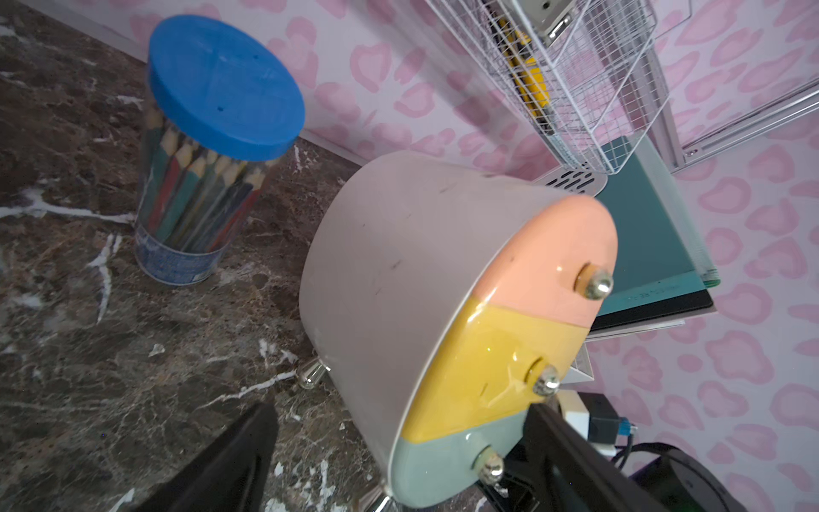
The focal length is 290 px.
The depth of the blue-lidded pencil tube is 5 inches.
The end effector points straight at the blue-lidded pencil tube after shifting 3 inches left and 3 inches up.
